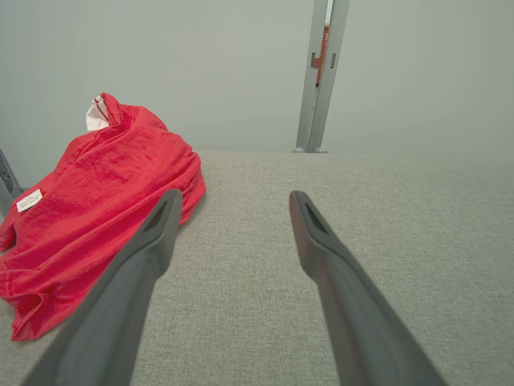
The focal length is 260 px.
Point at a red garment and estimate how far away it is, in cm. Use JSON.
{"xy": [128, 161], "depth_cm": 30.1}
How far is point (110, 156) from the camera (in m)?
0.298
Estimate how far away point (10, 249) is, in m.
0.287
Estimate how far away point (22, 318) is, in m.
0.208
